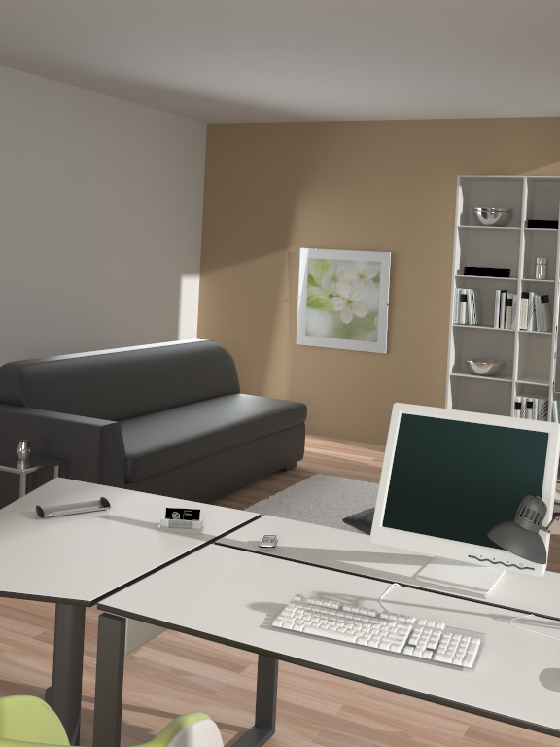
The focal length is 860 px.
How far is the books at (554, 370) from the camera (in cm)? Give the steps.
Edge pixels: (554, 350), (553, 388)
Physical size ≈ 26.8 cm
Size in pixels = √((554 - 553)² + (388 - 350)²) = 38 px
Depth = focal length × physical size / size in pixels = 860 × 26.8 / 38 = 606.5 cm
